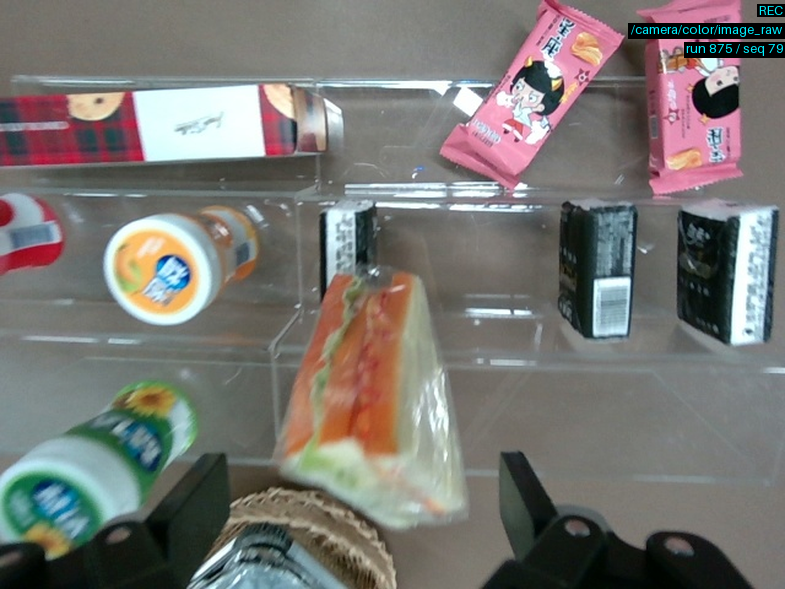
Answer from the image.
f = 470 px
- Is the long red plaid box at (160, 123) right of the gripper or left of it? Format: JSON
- {"value": "left"}
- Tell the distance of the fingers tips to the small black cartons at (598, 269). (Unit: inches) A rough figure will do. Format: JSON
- {"value_in": 7}
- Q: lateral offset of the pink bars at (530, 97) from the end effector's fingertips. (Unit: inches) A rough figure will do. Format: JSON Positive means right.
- {"right_in": 4}
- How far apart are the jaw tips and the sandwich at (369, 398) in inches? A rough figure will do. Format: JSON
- {"value_in": 1}
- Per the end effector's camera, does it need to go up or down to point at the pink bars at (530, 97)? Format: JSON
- {"value": "up"}
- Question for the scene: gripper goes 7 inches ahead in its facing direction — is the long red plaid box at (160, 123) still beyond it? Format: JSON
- {"value": false}
